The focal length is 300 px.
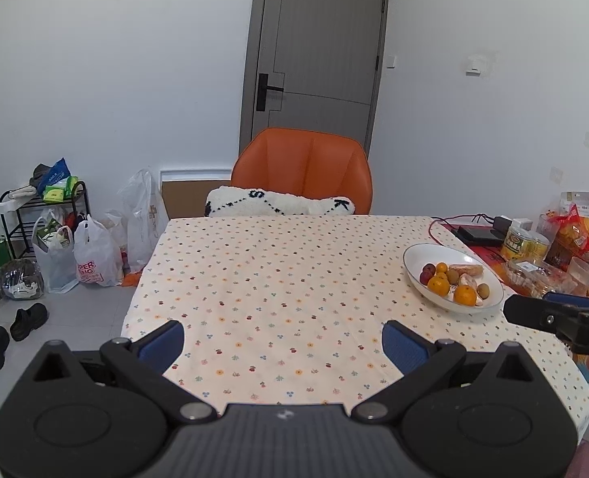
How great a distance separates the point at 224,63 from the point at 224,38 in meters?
0.163

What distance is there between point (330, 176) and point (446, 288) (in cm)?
64.3

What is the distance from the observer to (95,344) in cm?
107.7

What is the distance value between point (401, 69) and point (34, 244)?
7.783 feet

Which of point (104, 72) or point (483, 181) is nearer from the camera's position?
point (483, 181)

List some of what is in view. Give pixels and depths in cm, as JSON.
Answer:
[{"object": "dotted tablecloth", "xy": [272, 273], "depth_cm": 48.9}, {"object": "orange chair", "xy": [302, 172], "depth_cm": 103.6}, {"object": "white cushion", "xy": [280, 204], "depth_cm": 94.6}, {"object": "rack", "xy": [30, 204], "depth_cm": 128.7}, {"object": "white bowl", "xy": [418, 265], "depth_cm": 53.3}]

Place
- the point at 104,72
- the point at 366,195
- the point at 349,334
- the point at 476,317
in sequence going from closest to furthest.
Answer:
the point at 349,334 < the point at 476,317 < the point at 366,195 < the point at 104,72

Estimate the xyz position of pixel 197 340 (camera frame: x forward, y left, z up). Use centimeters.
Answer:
(33.6, 11.7, -12.2)

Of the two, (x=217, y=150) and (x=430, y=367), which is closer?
(x=430, y=367)

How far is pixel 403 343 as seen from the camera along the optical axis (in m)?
0.110

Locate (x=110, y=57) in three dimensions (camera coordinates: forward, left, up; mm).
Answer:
(1253, 1034, 1059)

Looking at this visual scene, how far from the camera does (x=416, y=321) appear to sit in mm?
413

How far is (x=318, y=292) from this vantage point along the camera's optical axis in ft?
1.493

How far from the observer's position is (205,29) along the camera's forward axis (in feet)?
4.461

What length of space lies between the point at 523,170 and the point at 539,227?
332 millimetres

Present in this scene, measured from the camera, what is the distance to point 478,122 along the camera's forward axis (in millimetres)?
1077

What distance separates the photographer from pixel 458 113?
1181 mm

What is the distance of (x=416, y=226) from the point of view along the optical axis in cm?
74.1
